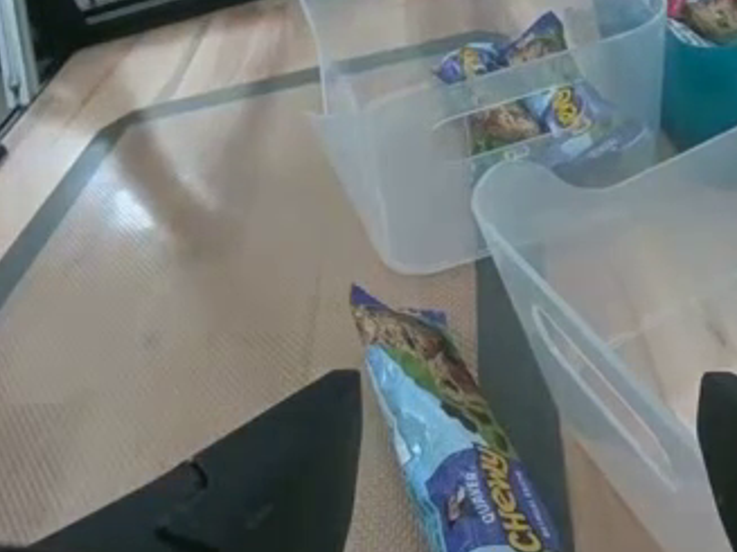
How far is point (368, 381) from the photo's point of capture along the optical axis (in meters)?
0.268

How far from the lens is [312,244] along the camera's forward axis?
351 millimetres

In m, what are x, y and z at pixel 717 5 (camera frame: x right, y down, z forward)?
(0.164, -0.127, 0.326)

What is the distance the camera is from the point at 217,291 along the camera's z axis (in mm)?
345

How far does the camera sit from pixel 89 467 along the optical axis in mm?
283

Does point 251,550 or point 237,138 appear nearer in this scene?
point 251,550

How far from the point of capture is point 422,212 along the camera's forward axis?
28.4 cm

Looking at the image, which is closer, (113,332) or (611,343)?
(611,343)

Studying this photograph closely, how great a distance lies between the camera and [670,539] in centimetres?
18.4

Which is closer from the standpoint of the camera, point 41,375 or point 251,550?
point 251,550

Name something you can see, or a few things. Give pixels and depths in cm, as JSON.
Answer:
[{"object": "blue bar", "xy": [472, 483], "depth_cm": 19.0}]

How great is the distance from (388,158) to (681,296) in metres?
0.116

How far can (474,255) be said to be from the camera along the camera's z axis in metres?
0.300

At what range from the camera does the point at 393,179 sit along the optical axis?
0.890ft

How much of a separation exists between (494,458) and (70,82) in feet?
1.895

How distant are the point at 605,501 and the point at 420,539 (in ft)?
0.179

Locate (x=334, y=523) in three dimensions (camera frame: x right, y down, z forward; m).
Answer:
(-0.004, 0.031, 0.093)

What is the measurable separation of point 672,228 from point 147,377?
215 mm
